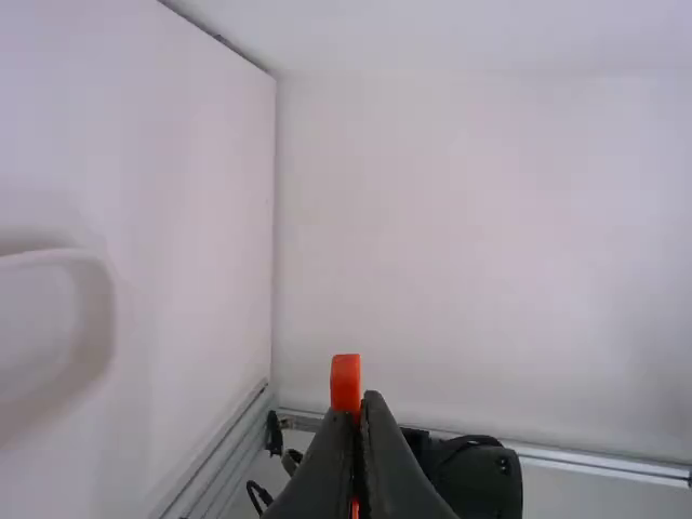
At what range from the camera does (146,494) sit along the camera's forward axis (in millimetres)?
565

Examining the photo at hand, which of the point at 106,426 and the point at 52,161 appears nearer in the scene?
the point at 52,161

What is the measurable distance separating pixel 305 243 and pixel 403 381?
392 millimetres

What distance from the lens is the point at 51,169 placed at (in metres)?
0.383

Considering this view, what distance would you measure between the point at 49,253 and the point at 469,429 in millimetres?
906

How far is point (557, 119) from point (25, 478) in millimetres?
968

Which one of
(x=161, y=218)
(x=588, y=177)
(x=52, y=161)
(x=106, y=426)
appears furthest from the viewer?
(x=588, y=177)

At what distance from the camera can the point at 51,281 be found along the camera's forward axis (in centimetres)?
38.7

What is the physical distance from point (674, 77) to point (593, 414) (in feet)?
2.298

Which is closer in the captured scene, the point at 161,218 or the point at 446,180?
the point at 161,218

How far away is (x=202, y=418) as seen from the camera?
709 mm

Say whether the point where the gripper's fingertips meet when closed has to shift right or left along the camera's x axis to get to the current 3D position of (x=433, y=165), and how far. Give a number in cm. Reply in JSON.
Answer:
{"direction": "right", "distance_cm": 16.4}

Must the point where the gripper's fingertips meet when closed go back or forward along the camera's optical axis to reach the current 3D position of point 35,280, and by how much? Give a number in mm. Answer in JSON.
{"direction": "forward", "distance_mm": 276}

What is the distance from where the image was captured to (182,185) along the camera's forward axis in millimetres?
594

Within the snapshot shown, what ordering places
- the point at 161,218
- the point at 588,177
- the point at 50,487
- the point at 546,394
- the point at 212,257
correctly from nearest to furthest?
the point at 50,487
the point at 161,218
the point at 212,257
the point at 588,177
the point at 546,394

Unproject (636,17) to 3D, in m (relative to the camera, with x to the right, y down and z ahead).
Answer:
(0.380, -0.332, 0.565)

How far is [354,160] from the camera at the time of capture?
0.922m

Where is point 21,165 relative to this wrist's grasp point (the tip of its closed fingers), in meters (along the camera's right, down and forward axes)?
(-0.283, -0.117, 0.259)

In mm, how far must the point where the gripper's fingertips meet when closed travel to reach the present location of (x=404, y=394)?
943

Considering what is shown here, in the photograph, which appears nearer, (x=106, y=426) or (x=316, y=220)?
(x=106, y=426)

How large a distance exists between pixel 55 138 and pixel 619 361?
1.030m

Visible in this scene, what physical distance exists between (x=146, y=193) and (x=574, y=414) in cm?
94.6

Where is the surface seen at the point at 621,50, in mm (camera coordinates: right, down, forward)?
(437, -351, 687)

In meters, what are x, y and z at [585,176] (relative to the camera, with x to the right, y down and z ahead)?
(0.464, -0.175, 0.846)

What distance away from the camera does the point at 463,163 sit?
0.884 metres

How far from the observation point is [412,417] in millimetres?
996

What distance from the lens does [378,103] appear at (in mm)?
893
